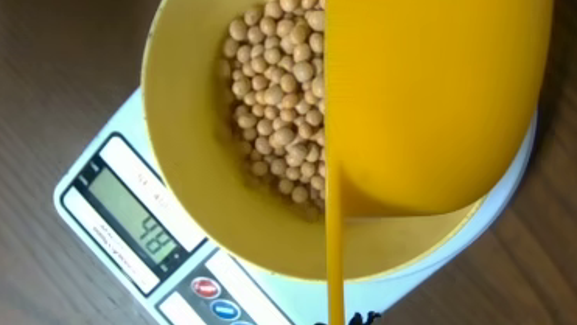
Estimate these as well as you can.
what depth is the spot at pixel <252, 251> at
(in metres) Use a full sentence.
In this image, the depth of the spot at pixel <252, 251> is roughly 0.174 m.
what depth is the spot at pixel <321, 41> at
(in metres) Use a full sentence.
In this image, the depth of the spot at pixel <321, 41> is roughly 0.187 m.
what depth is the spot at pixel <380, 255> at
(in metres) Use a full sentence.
In this image, the depth of the spot at pixel <380, 255> is roughly 0.166 m.
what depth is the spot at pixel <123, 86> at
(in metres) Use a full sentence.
In this image, the depth of the spot at pixel <123, 86> is roughly 0.263 m.
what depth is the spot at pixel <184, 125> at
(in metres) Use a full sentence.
In this image, the depth of the spot at pixel <184, 125> is roughly 0.185 m.
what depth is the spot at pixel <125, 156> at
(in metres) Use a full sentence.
In this image, the depth of the spot at pixel <125, 156> is roughly 0.246 m.
